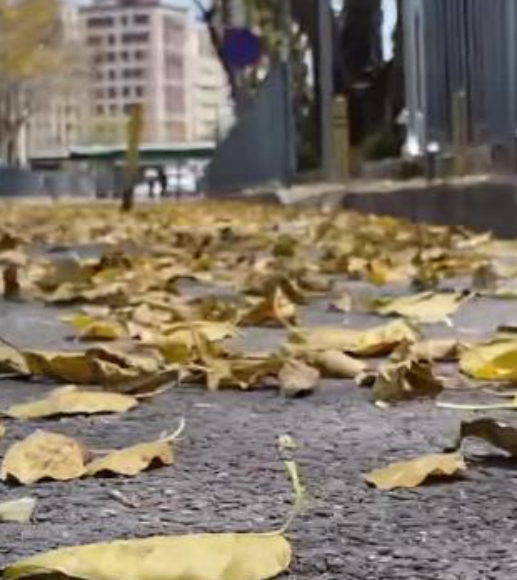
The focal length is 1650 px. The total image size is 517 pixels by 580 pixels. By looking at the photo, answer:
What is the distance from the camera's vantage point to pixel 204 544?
4.92 ft

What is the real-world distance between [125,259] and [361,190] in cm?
764

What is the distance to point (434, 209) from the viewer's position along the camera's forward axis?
9.55 metres

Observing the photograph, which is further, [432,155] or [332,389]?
[432,155]

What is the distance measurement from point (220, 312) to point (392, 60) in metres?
16.5

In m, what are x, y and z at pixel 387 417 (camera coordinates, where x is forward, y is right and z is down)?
(2.32, 0.18, 0.18)

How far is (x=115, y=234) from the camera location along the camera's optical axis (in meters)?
9.18

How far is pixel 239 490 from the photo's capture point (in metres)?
1.83

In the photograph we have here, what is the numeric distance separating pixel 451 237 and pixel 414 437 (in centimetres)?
545

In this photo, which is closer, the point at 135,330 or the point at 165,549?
the point at 165,549

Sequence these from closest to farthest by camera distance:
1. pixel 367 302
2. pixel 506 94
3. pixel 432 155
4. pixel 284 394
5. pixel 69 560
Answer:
pixel 69 560 → pixel 284 394 → pixel 367 302 → pixel 506 94 → pixel 432 155

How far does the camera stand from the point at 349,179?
1655cm

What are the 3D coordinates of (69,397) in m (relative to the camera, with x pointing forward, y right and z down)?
(2.37, -0.27, 0.15)

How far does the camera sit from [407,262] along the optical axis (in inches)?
221

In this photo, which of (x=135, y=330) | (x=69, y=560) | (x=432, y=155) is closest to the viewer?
(x=69, y=560)

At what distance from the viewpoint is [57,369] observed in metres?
2.65

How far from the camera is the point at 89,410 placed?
2.34 m

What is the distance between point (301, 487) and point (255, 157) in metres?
22.2

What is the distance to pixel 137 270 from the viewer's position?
5136 mm

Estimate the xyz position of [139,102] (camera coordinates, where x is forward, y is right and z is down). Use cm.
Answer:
(1488, -108, -170)

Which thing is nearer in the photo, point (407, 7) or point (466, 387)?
point (466, 387)

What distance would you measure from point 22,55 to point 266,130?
36374mm

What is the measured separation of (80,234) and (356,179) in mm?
7264
